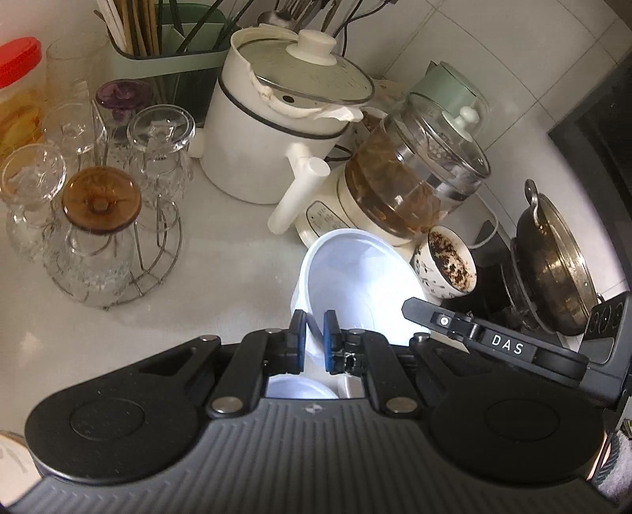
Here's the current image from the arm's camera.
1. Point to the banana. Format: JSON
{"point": null}
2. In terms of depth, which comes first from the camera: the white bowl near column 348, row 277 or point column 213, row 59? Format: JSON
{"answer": "white bowl near column 348, row 277"}
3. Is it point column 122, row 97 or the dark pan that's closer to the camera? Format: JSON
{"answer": "point column 122, row 97"}
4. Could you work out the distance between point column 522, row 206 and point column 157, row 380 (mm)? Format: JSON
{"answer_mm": 963}
